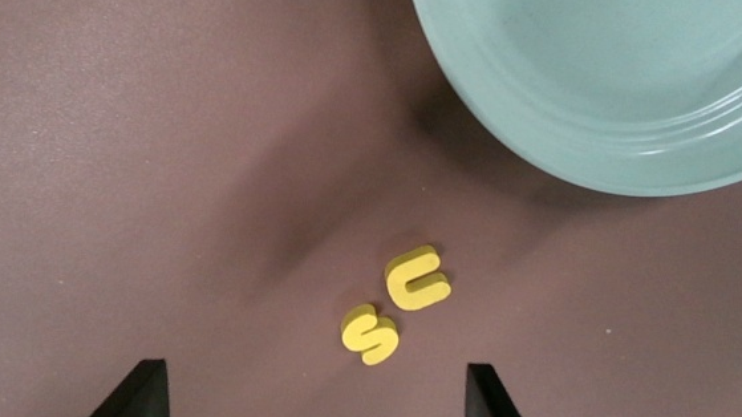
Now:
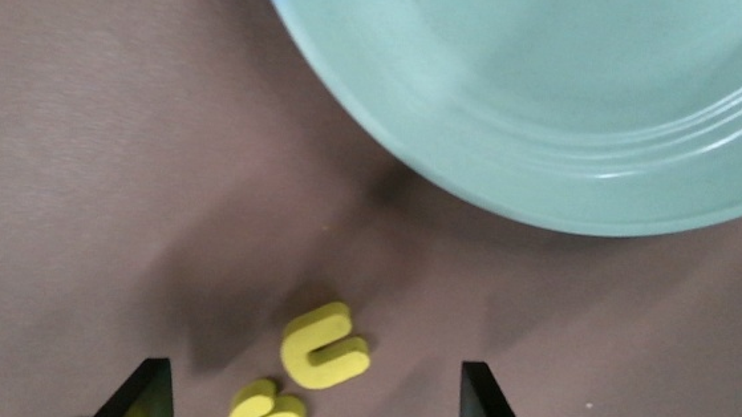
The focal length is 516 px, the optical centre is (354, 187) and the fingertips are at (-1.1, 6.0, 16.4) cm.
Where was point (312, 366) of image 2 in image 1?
[408, 292]
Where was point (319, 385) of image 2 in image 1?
[412, 307]
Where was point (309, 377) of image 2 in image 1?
[406, 301]
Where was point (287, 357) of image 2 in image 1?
[390, 285]
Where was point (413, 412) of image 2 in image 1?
[478, 330]
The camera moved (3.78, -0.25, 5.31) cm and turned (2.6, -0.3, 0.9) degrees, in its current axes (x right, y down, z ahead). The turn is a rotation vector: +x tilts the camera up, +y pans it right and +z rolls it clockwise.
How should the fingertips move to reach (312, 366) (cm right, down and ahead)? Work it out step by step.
In image 1: (408, 292)
Lens distortion: small
With the camera's turn undone = (408, 292) rotated by (-2.6, 0.3, -0.9) degrees = (413, 316)
Shift in x = 413 - 312 = 101 px
Pixels from centre = 413 - 354 = 59 px
Depth = (focal length * move right - pixels from centre * move ahead) / shift = (516 * 3.78 - 59 * 5.31) / 101 = (1950.48 - 313.29) / 101 = 1637.19 / 101 = 16.2 cm
Right of the camera = (x - centre x) * depth / focal length = (312 - 354) * 16.2 / 516 = -1.3 cm
Down from the camera = (y - centre y) * depth / focal length = (366 - 187) * 16.2 / 516 = 5.6 cm
From the fingertips = (right, down, depth) - fingertips = (-1.3, 5.6, 16.2) - (-1.1, 6.0, 16.4) = (-0.2, -0.4, -0.2) cm
If I closed now, would that point be between the fingertips? yes
